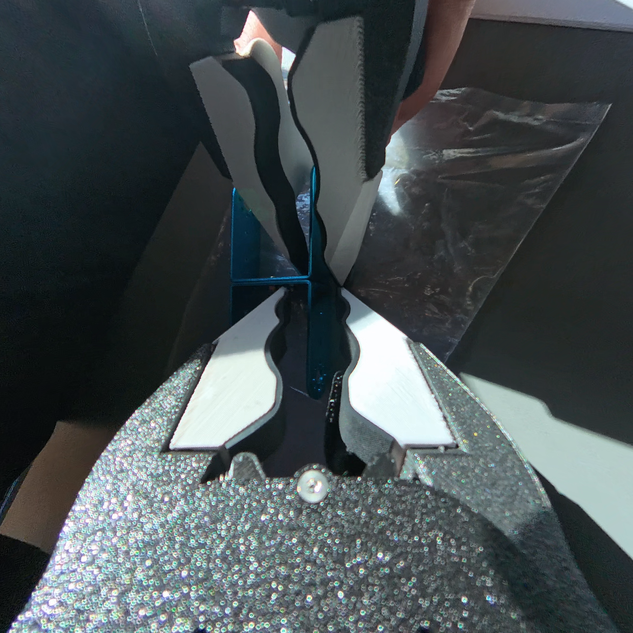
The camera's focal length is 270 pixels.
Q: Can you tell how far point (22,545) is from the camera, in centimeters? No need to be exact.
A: approximately 25 centimeters
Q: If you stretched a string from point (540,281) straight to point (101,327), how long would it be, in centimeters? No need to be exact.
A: approximately 33 centimeters
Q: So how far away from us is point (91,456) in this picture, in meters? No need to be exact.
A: approximately 0.27 meters
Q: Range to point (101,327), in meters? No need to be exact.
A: approximately 0.25 meters
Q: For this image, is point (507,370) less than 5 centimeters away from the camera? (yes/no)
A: no
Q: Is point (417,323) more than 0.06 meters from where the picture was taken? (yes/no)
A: yes
